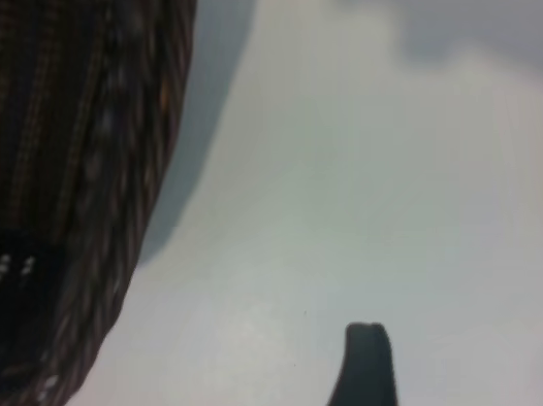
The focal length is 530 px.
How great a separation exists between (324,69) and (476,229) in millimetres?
94

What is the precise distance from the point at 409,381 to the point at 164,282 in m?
0.115

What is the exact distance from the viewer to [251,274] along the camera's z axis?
0.233 metres

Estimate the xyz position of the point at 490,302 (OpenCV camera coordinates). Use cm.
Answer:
(9.4, 4.3, 22.4)

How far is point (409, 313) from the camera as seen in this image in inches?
8.95

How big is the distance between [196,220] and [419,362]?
115 mm

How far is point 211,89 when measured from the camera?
0.231 m

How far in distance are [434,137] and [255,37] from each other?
0.287ft

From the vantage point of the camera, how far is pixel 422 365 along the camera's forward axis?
8.98 inches

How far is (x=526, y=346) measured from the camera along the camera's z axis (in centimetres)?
22.4

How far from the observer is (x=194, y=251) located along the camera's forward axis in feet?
0.772

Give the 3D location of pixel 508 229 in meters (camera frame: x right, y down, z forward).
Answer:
(0.100, 0.011, 0.221)

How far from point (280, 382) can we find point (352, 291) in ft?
0.170

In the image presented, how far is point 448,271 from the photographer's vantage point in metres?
0.225

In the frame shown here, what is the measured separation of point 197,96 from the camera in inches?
9.10

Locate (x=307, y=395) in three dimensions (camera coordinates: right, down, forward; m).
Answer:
(0.016, 0.085, 0.234)

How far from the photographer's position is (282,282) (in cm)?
23.2

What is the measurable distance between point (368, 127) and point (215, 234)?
0.081 meters
